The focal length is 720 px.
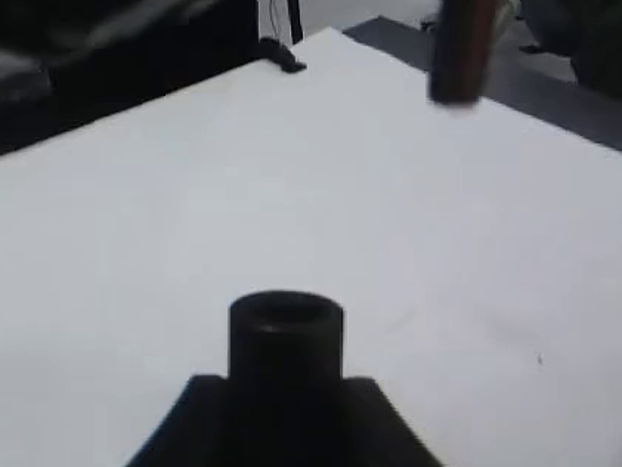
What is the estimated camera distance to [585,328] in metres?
0.409

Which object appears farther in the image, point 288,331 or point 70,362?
point 70,362

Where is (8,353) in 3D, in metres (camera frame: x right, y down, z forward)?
(-0.188, 0.075, 0.446)

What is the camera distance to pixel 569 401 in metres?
0.371

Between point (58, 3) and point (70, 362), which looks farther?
point (70, 362)

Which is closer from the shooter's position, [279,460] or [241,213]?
[279,460]

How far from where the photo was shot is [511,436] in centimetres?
35.8

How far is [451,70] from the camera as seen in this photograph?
11.5cm

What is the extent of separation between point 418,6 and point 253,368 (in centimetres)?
283.6

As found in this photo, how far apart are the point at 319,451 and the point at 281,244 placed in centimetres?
39.4

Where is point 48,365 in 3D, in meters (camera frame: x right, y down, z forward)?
(-0.158, 0.080, 0.434)

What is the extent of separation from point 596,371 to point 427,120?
0.296 m

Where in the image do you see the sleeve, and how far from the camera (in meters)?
(284,349), 0.107 meters

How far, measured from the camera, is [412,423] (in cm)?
37.0

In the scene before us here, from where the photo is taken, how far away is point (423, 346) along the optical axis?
1.351 ft

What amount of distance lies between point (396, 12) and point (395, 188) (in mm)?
2357

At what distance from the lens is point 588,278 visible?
441mm

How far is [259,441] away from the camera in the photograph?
0.358 feet
